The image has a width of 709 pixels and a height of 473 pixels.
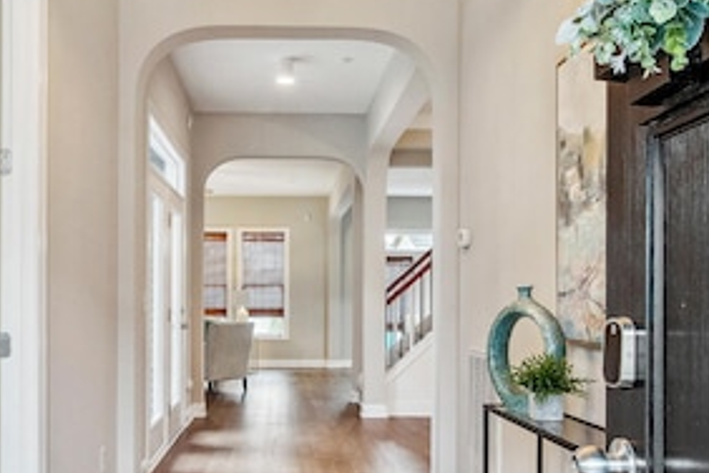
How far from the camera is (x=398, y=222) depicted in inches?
483

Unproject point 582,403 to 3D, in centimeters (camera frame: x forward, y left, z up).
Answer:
(230, -69, -52)

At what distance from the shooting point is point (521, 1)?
293cm

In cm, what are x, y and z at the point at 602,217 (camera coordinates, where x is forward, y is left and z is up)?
(209, -67, 4)

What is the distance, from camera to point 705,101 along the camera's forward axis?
0.88 metres

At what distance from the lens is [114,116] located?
3671 millimetres

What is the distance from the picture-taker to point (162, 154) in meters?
5.73

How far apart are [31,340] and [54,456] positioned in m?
0.48

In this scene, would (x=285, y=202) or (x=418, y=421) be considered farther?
(x=285, y=202)

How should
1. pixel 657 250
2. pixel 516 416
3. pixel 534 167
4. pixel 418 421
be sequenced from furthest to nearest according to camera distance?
pixel 418 421 → pixel 534 167 → pixel 516 416 → pixel 657 250

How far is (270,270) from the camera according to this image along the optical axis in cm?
1192

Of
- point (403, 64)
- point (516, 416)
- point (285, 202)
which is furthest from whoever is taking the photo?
point (285, 202)

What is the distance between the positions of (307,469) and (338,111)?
3.82 meters

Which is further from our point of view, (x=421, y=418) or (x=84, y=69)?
(x=421, y=418)

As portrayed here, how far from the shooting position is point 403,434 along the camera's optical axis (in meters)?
6.14

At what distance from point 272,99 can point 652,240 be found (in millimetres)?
6190

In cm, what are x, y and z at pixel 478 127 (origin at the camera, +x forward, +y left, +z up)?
(354, -56, 50)

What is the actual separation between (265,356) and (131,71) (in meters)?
8.49

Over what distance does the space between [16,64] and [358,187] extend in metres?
5.87

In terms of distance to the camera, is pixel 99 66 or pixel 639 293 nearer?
pixel 639 293

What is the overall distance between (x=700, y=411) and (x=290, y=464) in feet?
14.2

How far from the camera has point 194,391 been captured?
6.99 meters

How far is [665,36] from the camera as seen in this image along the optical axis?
73cm
